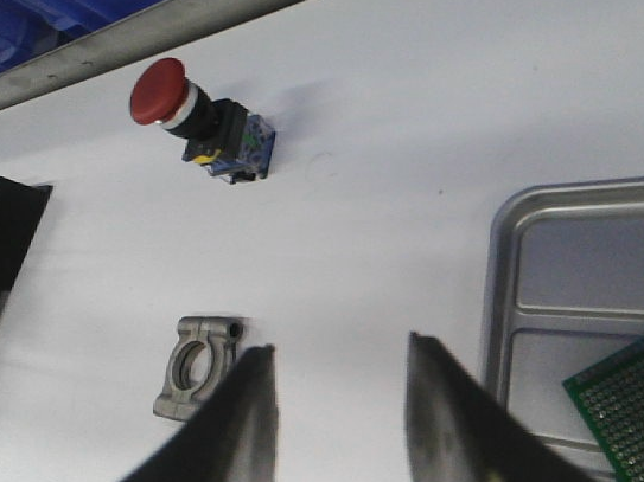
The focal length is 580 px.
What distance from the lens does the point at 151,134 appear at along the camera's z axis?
1.429 ft

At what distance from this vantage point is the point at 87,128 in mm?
500

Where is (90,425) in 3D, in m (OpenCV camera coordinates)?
(-0.133, 0.106, 0.344)

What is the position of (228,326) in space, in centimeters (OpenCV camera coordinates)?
(-4.7, 4.3, 29.5)

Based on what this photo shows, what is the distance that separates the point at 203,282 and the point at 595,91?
0.222 metres

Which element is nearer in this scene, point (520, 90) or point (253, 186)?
point (520, 90)

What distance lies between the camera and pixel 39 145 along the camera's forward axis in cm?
54.3

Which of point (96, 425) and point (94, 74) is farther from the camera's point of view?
point (94, 74)

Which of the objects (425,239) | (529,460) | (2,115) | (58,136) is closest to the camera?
(529,460)

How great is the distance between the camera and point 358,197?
293 millimetres

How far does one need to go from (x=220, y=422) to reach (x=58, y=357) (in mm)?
348

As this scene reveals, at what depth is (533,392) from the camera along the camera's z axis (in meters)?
0.208

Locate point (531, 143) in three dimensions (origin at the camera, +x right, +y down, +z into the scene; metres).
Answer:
(0.090, -0.042, 0.248)

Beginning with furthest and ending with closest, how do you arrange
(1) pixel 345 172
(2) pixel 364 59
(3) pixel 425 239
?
(2) pixel 364 59, (1) pixel 345 172, (3) pixel 425 239

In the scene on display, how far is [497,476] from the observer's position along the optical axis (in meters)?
0.069

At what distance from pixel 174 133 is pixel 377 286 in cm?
13.5

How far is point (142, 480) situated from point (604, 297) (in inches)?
7.11

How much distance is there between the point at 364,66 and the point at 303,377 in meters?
0.174

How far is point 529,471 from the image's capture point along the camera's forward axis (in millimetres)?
70

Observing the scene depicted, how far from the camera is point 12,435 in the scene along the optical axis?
0.386 m

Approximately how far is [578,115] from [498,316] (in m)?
0.091

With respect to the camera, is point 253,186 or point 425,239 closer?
point 425,239

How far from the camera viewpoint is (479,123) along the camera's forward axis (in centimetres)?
26.8
